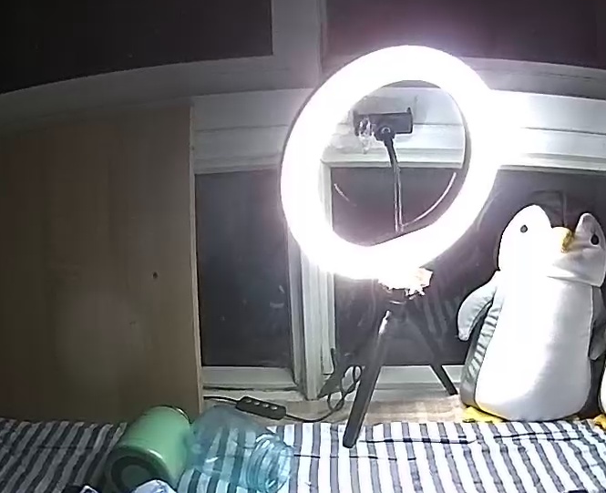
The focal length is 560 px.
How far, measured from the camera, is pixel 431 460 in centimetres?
60.6

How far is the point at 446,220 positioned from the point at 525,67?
10.23 inches

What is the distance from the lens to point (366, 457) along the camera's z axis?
0.623 metres

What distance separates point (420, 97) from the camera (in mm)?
678

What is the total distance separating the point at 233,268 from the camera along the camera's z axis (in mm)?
834

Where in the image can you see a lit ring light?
[383,148]

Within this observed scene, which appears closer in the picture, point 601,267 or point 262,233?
point 601,267

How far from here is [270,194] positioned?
80.4 centimetres

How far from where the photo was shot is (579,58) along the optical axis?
709 mm

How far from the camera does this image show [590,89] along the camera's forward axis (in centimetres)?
70.2

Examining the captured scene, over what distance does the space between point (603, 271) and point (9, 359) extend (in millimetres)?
834

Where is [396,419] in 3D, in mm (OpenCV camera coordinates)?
(125, 228, 714)

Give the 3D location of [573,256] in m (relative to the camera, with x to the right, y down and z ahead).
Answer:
(0.338, 0.004, 0.649)

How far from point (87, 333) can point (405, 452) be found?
1.452 feet

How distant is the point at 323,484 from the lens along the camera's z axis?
575 millimetres

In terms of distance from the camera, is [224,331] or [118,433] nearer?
[118,433]

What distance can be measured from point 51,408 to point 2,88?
48.7 cm

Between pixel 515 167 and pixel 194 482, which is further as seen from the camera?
pixel 515 167
